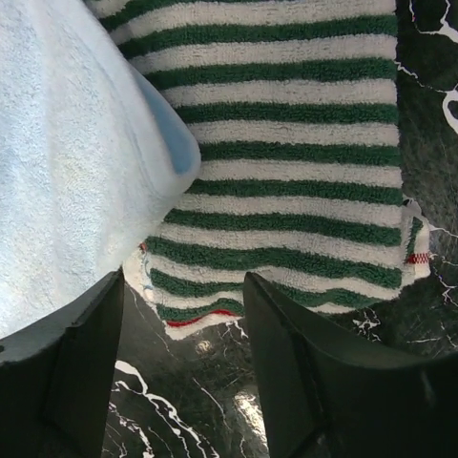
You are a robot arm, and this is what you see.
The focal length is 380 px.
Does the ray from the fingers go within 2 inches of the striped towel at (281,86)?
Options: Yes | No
No

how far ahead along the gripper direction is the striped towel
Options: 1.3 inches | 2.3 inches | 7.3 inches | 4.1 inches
2.3 inches

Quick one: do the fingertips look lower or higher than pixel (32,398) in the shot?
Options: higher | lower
higher

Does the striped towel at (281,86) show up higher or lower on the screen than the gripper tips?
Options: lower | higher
higher

